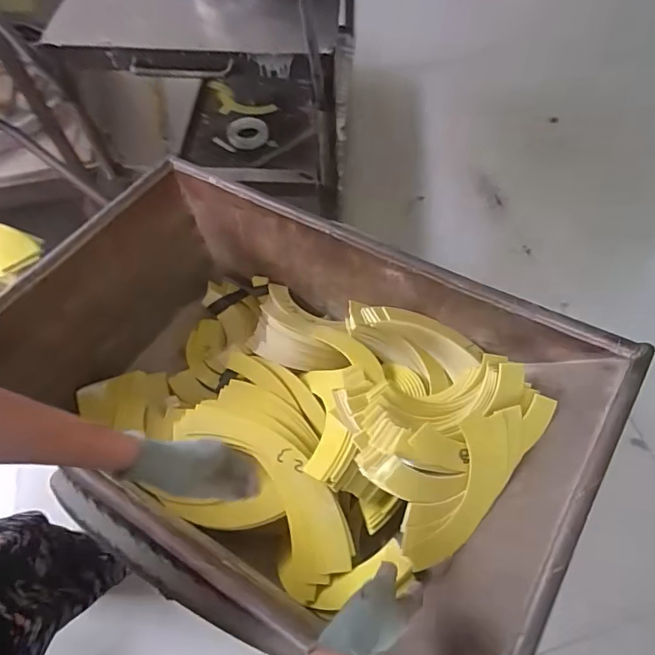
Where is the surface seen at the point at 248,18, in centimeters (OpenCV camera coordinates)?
(-17.8, -71.4, 120.0)

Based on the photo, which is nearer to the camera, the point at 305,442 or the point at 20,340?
the point at 305,442

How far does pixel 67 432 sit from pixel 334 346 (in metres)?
0.606

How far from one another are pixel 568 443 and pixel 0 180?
197.7cm

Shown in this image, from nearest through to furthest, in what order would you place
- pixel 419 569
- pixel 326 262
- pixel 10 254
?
pixel 419 569 → pixel 326 262 → pixel 10 254

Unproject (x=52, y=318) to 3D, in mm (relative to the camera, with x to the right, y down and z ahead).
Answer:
(-568, -9, 1019)

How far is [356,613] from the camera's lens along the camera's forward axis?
1.342 ft

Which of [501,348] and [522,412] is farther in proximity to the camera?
[501,348]

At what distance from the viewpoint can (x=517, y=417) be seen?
2.160ft

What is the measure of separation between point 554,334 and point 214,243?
786 millimetres

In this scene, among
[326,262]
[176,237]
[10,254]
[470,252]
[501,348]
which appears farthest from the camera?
[470,252]

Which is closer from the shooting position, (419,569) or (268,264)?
(419,569)

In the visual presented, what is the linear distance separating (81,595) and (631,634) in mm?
1313

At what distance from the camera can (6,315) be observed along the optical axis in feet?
3.251

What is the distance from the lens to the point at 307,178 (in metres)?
1.269

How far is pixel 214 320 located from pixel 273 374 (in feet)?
0.837

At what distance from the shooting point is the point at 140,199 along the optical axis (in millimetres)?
1028

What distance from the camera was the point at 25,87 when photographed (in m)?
1.441

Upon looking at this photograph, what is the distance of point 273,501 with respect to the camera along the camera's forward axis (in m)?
0.795

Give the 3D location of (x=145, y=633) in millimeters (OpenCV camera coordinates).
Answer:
(-382, 651, 945)

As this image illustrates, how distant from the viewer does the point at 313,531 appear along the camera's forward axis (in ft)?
2.449

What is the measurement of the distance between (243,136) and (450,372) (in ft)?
4.358

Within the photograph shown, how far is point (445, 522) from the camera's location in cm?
63.9
